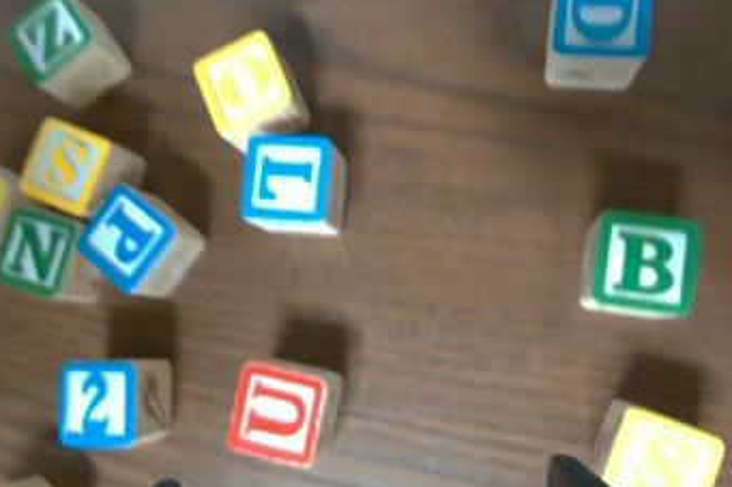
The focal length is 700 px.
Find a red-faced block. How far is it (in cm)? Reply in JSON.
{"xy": [290, 393], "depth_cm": 23.4}
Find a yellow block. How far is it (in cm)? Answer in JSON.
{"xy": [666, 455], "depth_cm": 21.0}
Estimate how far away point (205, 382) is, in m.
0.27
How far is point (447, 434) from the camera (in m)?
0.25
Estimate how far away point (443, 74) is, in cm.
26.5
